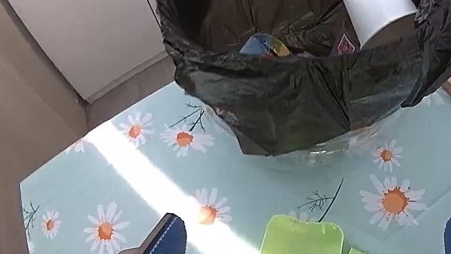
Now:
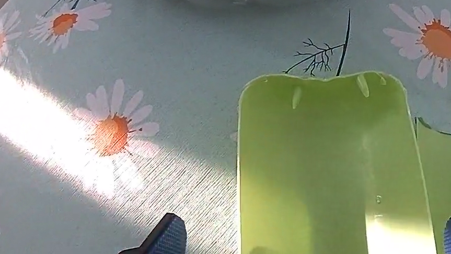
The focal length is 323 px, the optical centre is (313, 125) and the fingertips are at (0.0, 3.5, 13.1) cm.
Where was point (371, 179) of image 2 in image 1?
out of view
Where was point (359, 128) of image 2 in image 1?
[319, 247]
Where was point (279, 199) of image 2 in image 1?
out of view
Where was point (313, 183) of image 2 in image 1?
out of view
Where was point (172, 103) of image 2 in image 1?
[240, 209]
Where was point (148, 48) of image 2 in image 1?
[233, 175]
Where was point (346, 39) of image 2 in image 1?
[336, 195]
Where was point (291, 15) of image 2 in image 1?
[310, 174]
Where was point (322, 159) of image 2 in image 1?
out of view
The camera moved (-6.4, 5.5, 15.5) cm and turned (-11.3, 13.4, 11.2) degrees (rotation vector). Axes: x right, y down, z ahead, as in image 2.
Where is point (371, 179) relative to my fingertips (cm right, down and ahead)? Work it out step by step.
Same point in image 1: out of view, so can't triangulate
Estimated depth ≈ 13.8 cm
Right of the camera = (x − centre x) × depth / focal length = (371 − 313) × 13.8 / 323 = 2.5 cm
Down from the camera = (y − centre y) × depth / focal length = (179 − 125) × 13.8 / 323 = 2.3 cm
From the fingertips = (right, down, depth) − fingertips = (2.5, 2.3, 13.8) − (0.0, 3.5, 13.1) = (2.5, -1.2, 0.7) cm
Between the fingers? maybe
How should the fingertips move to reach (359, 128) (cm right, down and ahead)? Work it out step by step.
Same point in image 1: (319, 247)
Lens distortion: small
Corrected for the turn = (319, 247) rotated by (11.3, -13.4, -11.2) degrees = (261, 184)
Parallax in x = 261 − 359 = -98 px
Pixels from centre = 261 − 313 = -52 px
Depth = (focal length × move right − pixels from centre × move ahead) / parallax = (323 × (-6.4) − (-52) × 15.5) / (-98) = (-2067.2 − (-806)) / (-98) = -1261.2 / (-98) = 12.9 cm
Right of the camera = (x − centre x) × depth / focal length = (359 − 313) × 12.9 / 323 = 1.8 cm
Down from the camera = (y − centre y) × depth / focal length = (128 − 125) × 12.9 / 323 = 0.1 cm
From the fingertips = (right, down, depth) − fingertips = (1.8, 0.1, 12.9) − (0.0, 3.5, 13.1) = (1.8, -3.4, -0.2) cm
Between the fingers? no
